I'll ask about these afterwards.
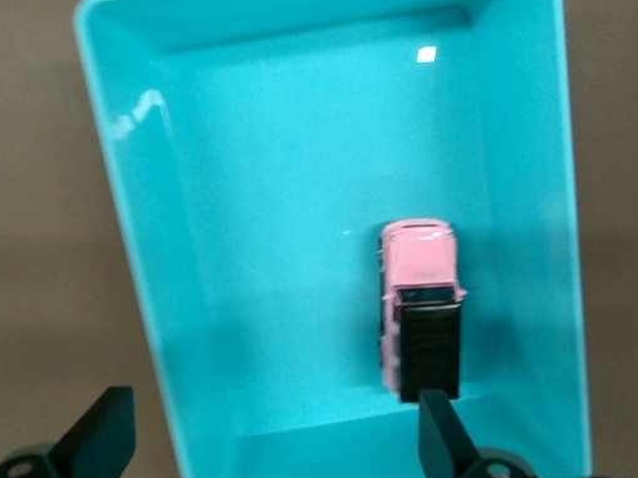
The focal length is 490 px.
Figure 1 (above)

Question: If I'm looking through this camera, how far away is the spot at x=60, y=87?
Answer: 29.7 cm

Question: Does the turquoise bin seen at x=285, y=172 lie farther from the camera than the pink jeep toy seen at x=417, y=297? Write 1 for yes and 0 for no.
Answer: 1

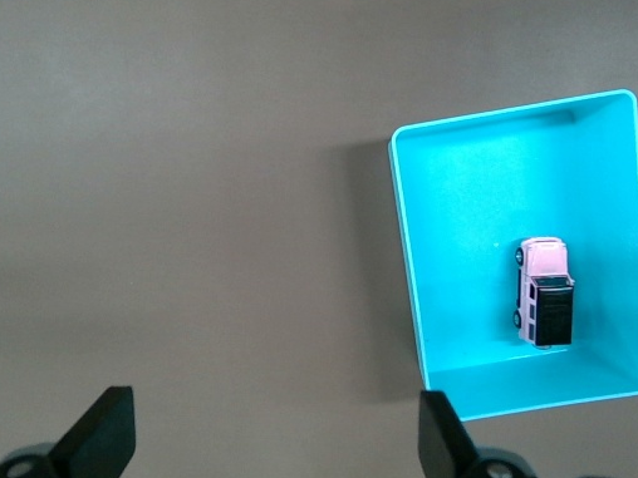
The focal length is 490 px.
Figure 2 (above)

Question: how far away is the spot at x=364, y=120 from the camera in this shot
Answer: 54.3 cm

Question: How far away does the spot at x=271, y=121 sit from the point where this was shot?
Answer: 53.9 cm

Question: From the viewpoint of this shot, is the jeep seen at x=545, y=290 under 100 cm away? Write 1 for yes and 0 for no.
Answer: 1

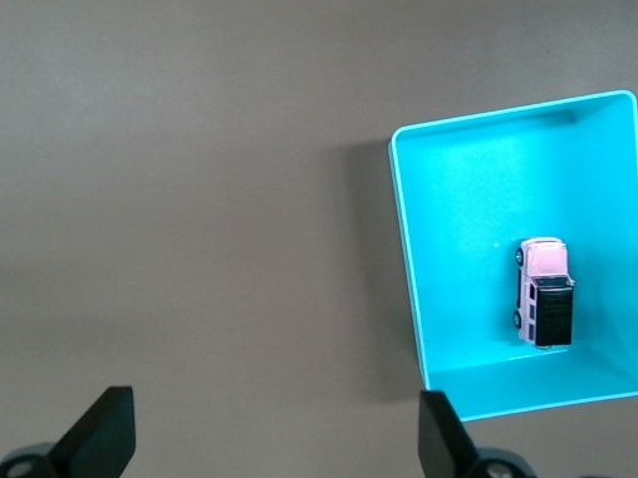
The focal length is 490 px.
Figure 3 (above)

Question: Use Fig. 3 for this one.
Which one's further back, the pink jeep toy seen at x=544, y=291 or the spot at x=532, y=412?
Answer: the spot at x=532, y=412

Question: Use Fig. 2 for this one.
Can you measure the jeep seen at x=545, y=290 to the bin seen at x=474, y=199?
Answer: 12.7 cm

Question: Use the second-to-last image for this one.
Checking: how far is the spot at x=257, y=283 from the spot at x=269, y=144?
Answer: 16.3 cm

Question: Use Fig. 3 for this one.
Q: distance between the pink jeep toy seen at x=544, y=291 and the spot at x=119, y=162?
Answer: 49.3 cm

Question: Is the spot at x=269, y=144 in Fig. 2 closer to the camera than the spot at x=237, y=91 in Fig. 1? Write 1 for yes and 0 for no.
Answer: 0

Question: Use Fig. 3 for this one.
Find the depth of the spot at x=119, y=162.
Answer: 55.0 cm

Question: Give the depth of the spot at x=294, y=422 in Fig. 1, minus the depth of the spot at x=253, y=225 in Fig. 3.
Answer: -21.8 cm

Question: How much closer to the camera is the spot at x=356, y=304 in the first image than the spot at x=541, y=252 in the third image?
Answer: 20.8 cm

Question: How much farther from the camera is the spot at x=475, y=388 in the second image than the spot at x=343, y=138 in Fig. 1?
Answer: 24.5 cm

